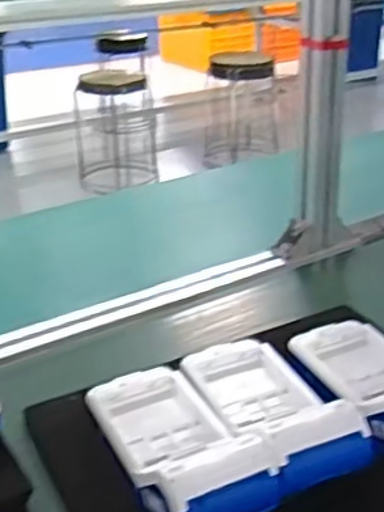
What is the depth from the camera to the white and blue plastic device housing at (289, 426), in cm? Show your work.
Edge pixels: (227, 343), (340, 477)
Actual size parallel to the image plane ≈ 14.1 cm
Apparent size = √((340 - 227)² + (477 - 343)²) = 175 px
Focal length ≈ 740 px
Depth = focal length · actual size / apparent size = 740 · 14.1 / 175 = 59.6 cm
